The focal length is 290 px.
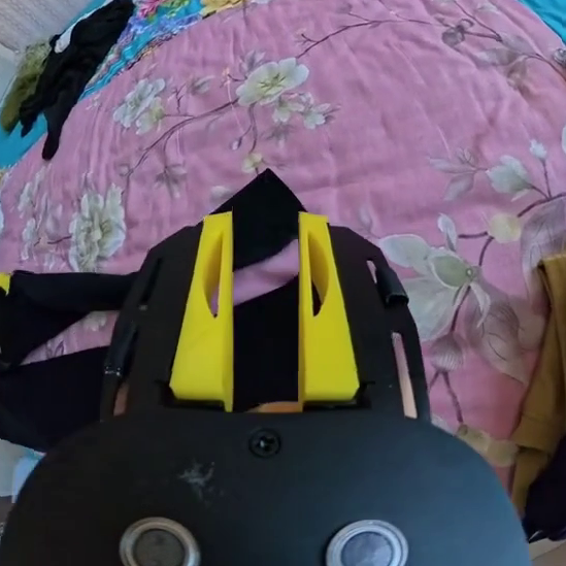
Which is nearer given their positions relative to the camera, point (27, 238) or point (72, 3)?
point (27, 238)

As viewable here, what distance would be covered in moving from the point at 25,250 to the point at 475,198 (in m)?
0.833

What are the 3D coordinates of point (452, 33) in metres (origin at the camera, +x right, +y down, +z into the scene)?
(0.222, -0.290, 0.231)

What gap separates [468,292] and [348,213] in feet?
0.426

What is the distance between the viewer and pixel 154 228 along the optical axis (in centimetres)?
35.7

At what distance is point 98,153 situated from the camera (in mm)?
433

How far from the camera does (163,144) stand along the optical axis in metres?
0.367

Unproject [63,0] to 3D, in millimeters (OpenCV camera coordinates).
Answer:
(-1243, -1477, 761)

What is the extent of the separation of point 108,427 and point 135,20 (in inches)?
38.70

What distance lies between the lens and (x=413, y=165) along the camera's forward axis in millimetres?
249

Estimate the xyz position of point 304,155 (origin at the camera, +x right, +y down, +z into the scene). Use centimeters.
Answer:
(2.5, -13.7, 29.1)

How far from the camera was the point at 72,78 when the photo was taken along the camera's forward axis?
1.764 ft

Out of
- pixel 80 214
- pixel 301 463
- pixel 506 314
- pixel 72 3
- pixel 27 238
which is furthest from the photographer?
pixel 72 3

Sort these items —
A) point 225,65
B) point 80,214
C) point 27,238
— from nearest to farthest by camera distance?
point 225,65 < point 80,214 < point 27,238

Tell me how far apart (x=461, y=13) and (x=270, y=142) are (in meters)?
0.325

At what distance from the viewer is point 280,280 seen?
279 millimetres

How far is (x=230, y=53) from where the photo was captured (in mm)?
351

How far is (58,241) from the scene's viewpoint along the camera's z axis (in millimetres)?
464

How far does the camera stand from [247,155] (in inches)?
12.47

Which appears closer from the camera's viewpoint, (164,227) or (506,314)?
(506,314)

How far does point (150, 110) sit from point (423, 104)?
0.419 metres

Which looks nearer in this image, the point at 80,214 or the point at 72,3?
the point at 80,214

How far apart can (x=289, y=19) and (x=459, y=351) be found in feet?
1.621
